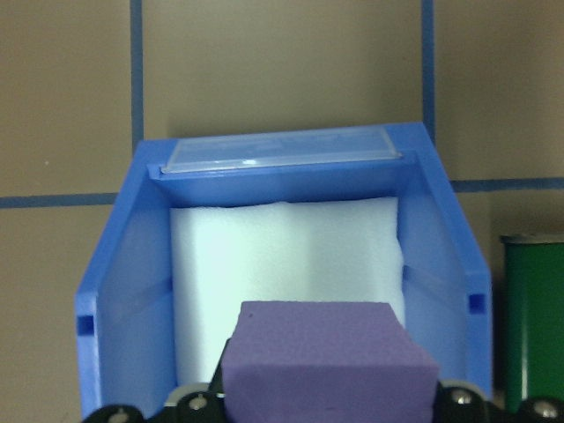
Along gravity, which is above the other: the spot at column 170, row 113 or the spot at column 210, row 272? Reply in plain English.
Of the spot at column 170, row 113 and the spot at column 210, row 272, the spot at column 210, row 272 is higher.
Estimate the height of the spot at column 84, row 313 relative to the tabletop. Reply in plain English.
The spot at column 84, row 313 is 136 millimetres above the tabletop.
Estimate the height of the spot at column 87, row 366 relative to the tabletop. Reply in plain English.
Measured up from the tabletop, the spot at column 87, row 366 is at 135 millimetres.
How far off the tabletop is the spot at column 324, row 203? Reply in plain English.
Measured up from the tabletop, the spot at column 324, row 203 is at 34 millimetres.
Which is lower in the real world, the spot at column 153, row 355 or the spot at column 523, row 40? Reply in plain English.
The one that's lower is the spot at column 523, row 40.
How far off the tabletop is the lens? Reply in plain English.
The camera is 333 millimetres above the tabletop.
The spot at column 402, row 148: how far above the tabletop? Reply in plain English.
The spot at column 402, row 148 is 66 millimetres above the tabletop.
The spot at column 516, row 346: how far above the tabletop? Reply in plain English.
Relative to the tabletop, the height of the spot at column 516, row 346 is 65 millimetres.
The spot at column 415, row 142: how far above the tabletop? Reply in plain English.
Relative to the tabletop, the height of the spot at column 415, row 142 is 62 millimetres.
